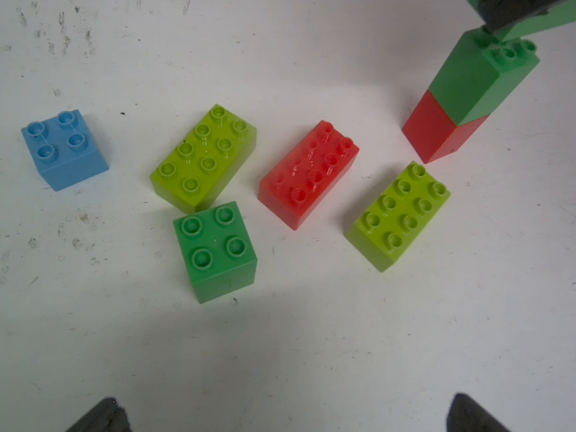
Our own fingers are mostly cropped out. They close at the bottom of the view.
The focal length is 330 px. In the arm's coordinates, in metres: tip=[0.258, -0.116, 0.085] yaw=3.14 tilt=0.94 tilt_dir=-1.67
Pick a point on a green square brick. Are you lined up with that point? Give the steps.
Green square brick: at (215, 250)
Going straight down, the gripper lands at: (268, 407)
Gap right in the picture ≈ -0.028 m
Gap up in the picture ≈ 0.062 m
Picture right, in the arm's axes = (cos(yaw), sin(yaw)) = (cos(3.14), sin(3.14)) = (-1.000, 0.002)
Picture up, in the arm's axes = (-sin(yaw), cos(yaw)) = (-0.002, -1.000)
Move = gap right * picture right + gap up * picture up = -0.028 * (-1.000, 0.002) + 0.062 * (-0.002, -1.000) = (0.028, -0.062) m
New position = tip + move = (0.258, -0.116) + (0.028, -0.062) = (0.286, -0.178) m
Length of the move = sqrt(0.028^2 + (-0.062)^2) = 0.068 m
Lined up (within 0.02 m)? 0.068 >= 0.02, so no
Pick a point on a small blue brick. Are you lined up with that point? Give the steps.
Small blue brick: at (65, 150)
Going straight down, the gripper lands at: (268, 407)
Gap right in the picture ≈ -0.116 m
Gap up in the picture ≈ 0.120 m
Picture right, in the arm's axes = (cos(yaw), sin(yaw)) = (cos(3.14), sin(3.14)) = (-1.000, 0.002)
Picture up, in the arm's axes = (-sin(yaw), cos(yaw)) = (-0.002, -1.000)
Move = gap right * picture right + gap up * picture up = -0.116 * (-1.000, 0.002) + 0.120 * (-0.002, -1.000) = (0.116, -0.120) m
New position = tip + move = (0.258, -0.116) + (0.116, -0.120) = (0.374, -0.236) m
Length of the move = sqrt(0.116^2 + (-0.120)^2) = 0.167 m
Lined up (within 0.02 m)? 0.167 >= 0.02, so no
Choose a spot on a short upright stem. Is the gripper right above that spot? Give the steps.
Short upright stem: at (467, 97)
Going straight down, the gripper lands at: (268, 407)
Gap right in the picture ≈ 0.109 m
Gap up in the picture ≈ 0.149 m
Picture right, in the arm's axes = (cos(yaw), sin(yaw)) = (cos(3.14), sin(3.14)) = (-1.000, 0.002)
Picture up, in the arm's axes = (-sin(yaw), cos(yaw)) = (-0.002, -1.000)
Move = gap right * picture right + gap up * picture up = 0.109 * (-1.000, 0.002) + 0.149 * (-0.002, -1.000) = (-0.109, -0.149) m
New position = tip + move = (0.258, -0.116) + (-0.109, -0.149) = (0.149, -0.265) m
Length of the move = sqrt((-0.109)^2 + (-0.149)^2) = 0.185 m
Lined up (within 0.02 m)? 0.185 >= 0.02, so no
